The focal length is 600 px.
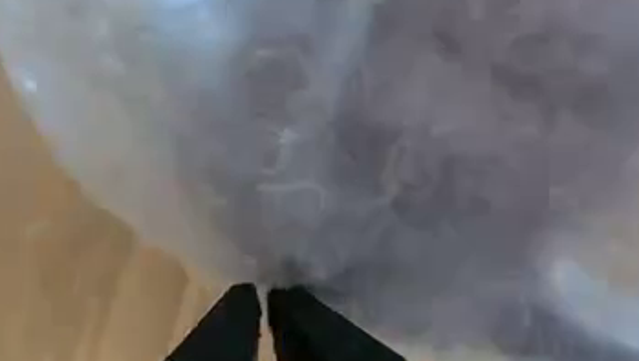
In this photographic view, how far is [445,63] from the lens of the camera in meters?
0.136

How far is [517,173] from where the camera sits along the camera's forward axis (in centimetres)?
13.9

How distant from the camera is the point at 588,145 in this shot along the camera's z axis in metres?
0.143

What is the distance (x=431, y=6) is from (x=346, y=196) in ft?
0.147

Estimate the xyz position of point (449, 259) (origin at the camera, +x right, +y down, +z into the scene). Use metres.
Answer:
(0.028, 0.017, 0.136)

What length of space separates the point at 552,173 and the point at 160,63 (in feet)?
0.294

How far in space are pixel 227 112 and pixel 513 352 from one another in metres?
0.083

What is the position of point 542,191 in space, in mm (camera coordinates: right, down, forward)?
(48, 3, 140)

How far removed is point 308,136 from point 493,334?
2.37 inches

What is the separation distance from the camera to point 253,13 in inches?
5.00

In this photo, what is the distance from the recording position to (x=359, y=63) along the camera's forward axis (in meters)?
0.132

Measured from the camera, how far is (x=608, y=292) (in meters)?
0.144

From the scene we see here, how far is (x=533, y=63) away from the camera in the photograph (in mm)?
139

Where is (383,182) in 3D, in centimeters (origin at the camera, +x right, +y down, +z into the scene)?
(1.3, 0.1, 13.3)

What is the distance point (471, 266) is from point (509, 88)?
40 mm

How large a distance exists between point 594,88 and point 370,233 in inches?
2.32

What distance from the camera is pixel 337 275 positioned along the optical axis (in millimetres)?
129

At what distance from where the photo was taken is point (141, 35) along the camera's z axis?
0.127 m
